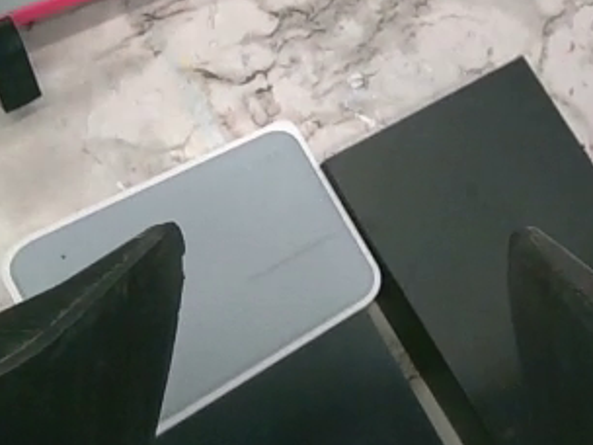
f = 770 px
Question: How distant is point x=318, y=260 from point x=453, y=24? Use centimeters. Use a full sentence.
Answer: As the crow flies, point x=453, y=24 to point x=318, y=260 is 13.1 centimetres.

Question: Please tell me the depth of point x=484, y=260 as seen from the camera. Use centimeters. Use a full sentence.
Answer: Point x=484, y=260 sits 26.7 centimetres from the camera.

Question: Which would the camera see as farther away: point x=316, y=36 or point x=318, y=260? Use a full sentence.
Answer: Between point x=316, y=36 and point x=318, y=260, the more distant from the lens is point x=316, y=36.

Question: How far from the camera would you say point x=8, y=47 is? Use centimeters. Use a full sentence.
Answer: The z-distance from the camera to point x=8, y=47 is 24.4 centimetres.

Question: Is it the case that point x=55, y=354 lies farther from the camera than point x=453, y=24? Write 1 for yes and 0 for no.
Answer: 0

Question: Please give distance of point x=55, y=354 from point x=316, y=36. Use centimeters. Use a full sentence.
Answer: The straight-line distance between point x=55, y=354 and point x=316, y=36 is 22.5 centimetres.

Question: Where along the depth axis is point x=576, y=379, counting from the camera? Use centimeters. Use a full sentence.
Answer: By my estimate, point x=576, y=379 is 10.4 centimetres from the camera.

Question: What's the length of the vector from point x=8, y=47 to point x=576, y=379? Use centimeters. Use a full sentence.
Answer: The 3D distance between point x=8, y=47 and point x=576, y=379 comes to 20.4 centimetres.

